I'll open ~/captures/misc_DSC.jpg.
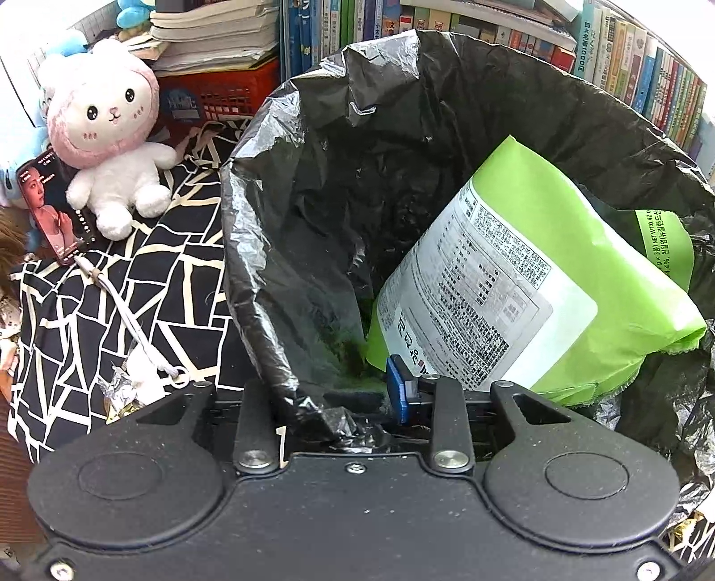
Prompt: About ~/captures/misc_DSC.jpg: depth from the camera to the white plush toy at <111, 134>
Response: 11.7 inches

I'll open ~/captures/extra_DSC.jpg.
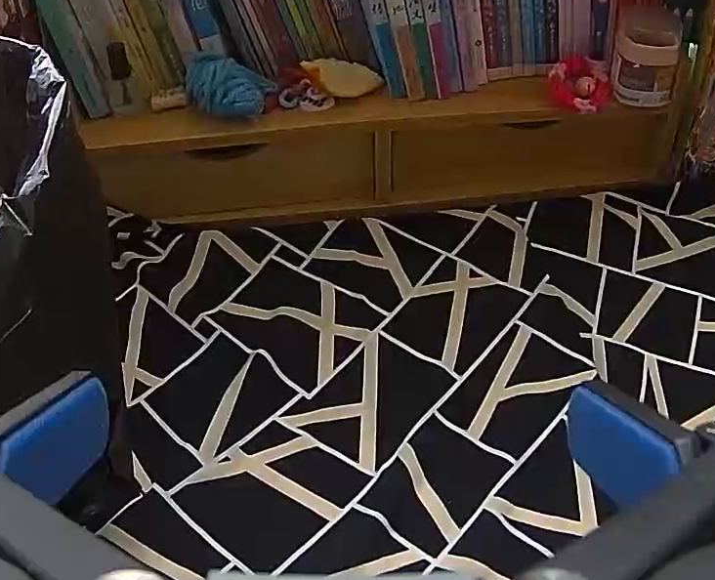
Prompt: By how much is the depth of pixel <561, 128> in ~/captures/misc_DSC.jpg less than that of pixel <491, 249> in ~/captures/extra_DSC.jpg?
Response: 13.6 inches

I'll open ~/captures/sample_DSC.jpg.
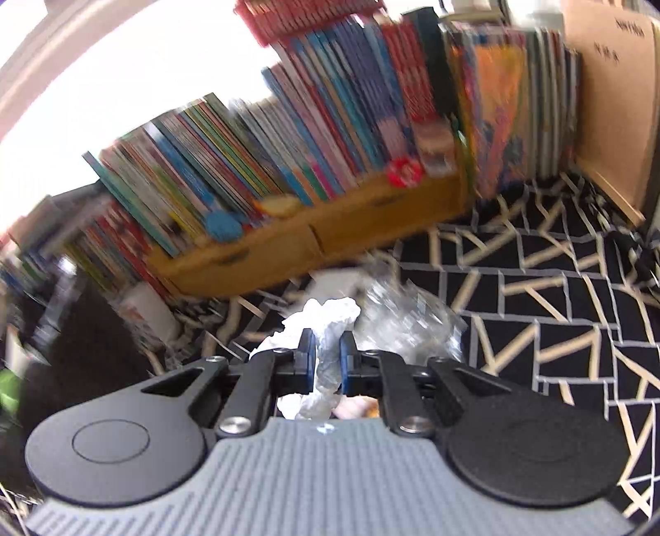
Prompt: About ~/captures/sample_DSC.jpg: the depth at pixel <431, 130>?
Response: 14.7 inches

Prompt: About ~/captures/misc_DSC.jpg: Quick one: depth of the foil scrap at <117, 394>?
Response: 9.8 inches

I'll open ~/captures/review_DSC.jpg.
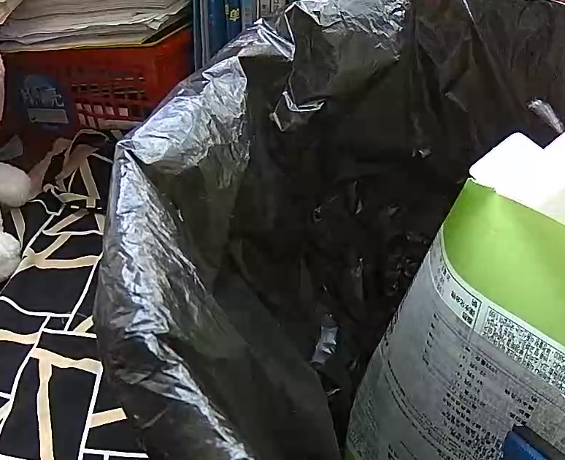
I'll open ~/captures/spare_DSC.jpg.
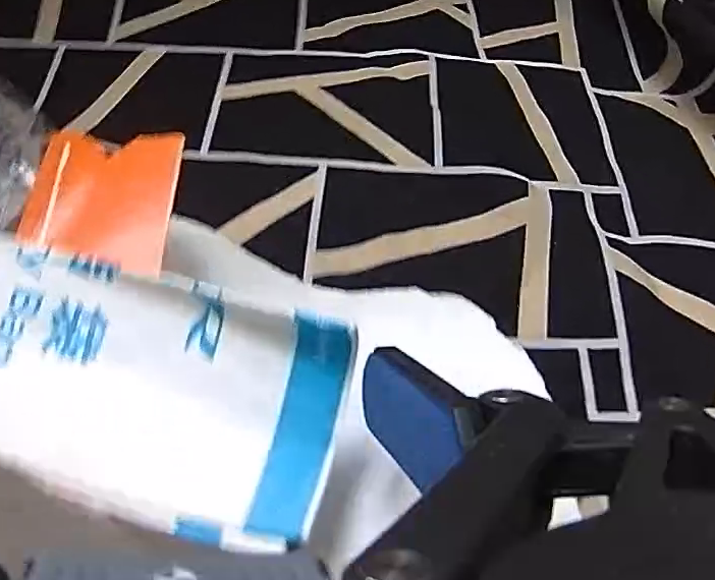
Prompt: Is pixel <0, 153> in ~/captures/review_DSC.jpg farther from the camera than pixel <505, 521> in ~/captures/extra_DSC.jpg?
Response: yes

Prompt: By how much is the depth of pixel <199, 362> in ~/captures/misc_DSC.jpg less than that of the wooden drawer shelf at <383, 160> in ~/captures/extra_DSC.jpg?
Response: 10.0 inches

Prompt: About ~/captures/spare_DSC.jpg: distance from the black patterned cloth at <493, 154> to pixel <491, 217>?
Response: 1.3 inches

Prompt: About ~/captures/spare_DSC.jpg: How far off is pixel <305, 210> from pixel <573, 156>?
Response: 4.2 inches

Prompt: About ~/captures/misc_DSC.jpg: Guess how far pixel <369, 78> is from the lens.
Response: 6.7 inches

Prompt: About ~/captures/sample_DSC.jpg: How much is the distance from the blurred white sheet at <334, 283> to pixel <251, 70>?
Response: 12.4 inches

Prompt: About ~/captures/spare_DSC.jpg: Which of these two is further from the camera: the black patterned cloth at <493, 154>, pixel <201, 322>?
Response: the black patterned cloth at <493, 154>

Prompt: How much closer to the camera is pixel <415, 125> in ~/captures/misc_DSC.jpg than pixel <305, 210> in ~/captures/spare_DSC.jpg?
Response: 1.5 inches

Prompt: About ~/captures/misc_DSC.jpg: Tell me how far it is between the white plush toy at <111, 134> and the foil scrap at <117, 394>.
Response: 11.9 inches

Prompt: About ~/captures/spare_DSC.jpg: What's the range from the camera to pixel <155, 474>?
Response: 6.4 inches

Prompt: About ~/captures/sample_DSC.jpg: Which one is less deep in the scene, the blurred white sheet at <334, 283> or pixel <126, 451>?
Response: pixel <126, 451>

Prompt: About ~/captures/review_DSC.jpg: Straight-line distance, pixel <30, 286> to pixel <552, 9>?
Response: 16.2 inches

